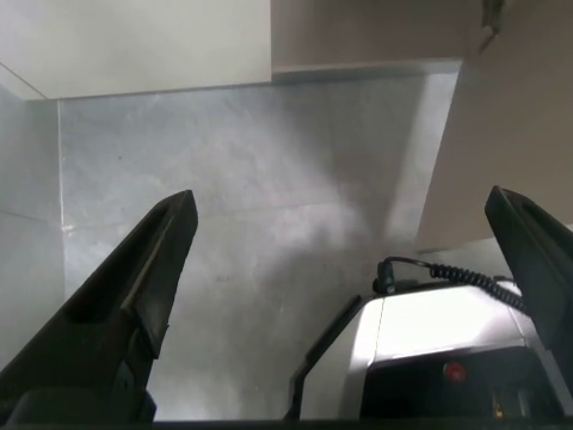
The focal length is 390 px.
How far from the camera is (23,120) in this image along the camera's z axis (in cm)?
67.8

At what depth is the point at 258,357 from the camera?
0.754 metres

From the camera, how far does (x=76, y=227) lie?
76.5 centimetres

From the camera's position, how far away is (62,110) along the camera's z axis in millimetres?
784

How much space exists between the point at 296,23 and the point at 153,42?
0.274 meters

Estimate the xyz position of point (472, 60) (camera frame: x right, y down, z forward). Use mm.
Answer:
(343, -286, 698)

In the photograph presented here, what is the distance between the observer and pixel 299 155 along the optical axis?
2.658 feet

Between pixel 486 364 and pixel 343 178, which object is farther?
pixel 343 178

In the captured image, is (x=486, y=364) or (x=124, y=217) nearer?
(x=486, y=364)

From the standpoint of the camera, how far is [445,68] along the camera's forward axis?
30.69 inches

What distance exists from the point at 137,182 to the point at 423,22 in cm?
63.1

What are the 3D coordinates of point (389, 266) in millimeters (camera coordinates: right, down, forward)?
(155, 78, 575)

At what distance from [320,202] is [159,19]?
0.430 m

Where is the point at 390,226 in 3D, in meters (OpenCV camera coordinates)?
(0.217, 0.024, 0.797)

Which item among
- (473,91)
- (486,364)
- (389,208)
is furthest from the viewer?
(389,208)

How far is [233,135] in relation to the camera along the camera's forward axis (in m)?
0.808

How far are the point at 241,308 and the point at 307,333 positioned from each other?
5.41 inches

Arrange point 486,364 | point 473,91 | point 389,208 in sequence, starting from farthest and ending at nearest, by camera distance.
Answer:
point 389,208 > point 473,91 > point 486,364

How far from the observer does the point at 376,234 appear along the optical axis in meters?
0.793

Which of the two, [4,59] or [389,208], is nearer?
[4,59]

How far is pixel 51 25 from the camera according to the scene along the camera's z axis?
1.663ft

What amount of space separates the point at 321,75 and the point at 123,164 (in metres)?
0.424

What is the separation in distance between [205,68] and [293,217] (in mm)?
318
